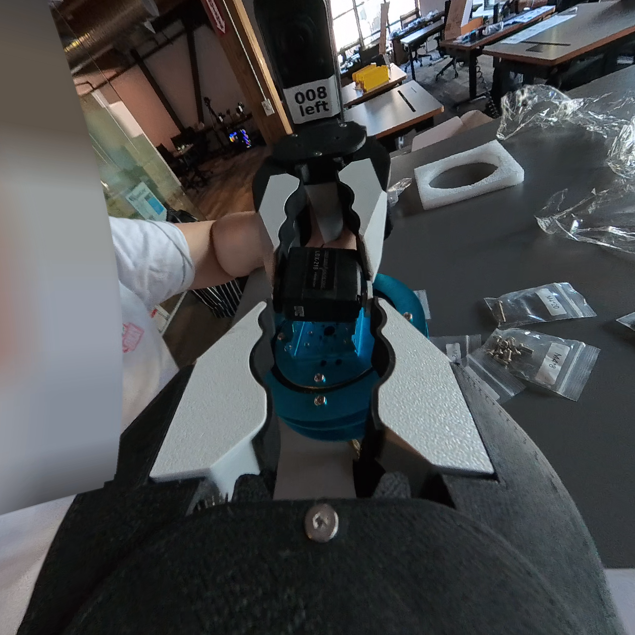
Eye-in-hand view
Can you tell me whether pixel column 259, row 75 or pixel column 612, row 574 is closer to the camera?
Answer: Pixel column 612, row 574
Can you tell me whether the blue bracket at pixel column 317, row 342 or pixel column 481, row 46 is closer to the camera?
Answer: The blue bracket at pixel column 317, row 342
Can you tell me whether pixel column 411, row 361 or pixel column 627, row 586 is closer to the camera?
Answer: Pixel column 411, row 361
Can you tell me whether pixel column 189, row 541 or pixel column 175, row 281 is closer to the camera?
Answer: Pixel column 189, row 541
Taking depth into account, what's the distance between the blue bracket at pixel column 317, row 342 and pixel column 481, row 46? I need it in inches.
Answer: 162.9 inches
